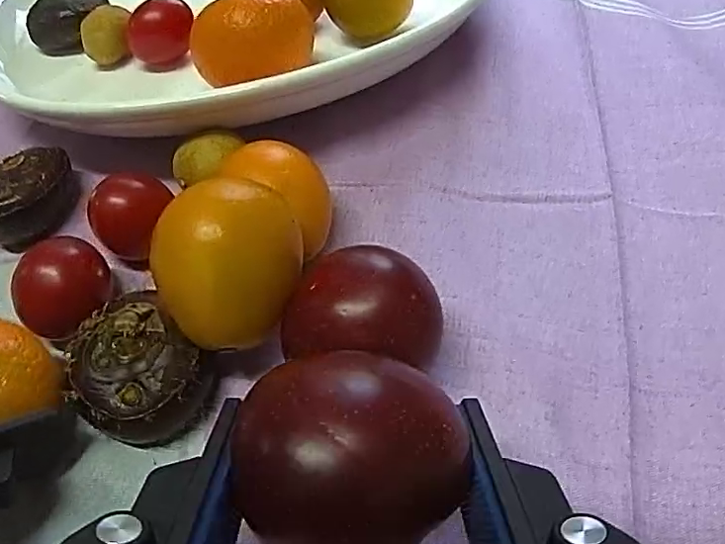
Edge to edge, how wide is the yellow-orange tomato seen at (227,261)? (in m) Number only.
Answer:
0.036
Out of the dark red tomato seen at (351,464) and the yellow-orange tomato seen at (227,261), which one is the farther away?
Answer:
yellow-orange tomato
